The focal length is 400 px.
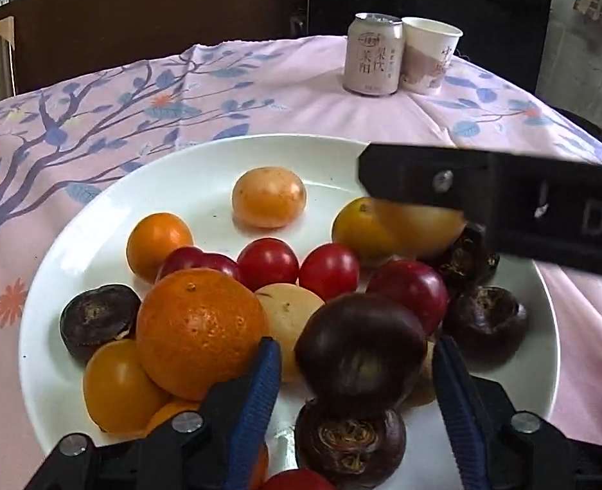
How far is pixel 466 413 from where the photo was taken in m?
0.073

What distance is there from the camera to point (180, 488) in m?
0.057

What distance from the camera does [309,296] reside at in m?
0.161

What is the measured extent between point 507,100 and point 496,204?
44.7 centimetres

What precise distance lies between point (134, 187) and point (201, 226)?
0.049 meters

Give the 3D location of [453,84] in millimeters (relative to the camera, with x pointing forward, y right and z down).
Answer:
(454, 192, -210)

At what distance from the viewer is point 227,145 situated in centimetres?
25.9

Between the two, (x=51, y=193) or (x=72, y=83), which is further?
(x=72, y=83)

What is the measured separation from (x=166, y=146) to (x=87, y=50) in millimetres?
867

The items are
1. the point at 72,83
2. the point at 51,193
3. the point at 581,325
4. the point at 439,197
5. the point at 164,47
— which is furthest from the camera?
the point at 164,47

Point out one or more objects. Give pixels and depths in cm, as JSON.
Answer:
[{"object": "plate", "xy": [541, 341], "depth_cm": 15.0}, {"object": "dark fruit", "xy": [362, 355], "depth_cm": 10.0}]

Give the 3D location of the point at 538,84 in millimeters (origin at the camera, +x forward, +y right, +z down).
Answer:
(1356, 981, -695)

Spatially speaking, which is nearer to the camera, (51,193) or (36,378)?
(36,378)

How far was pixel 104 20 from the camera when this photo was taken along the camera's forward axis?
0.865m

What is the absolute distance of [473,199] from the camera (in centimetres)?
9.2

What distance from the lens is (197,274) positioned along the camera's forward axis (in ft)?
0.429

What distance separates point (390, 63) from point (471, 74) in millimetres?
167

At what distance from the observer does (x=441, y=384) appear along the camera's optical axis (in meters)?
0.092
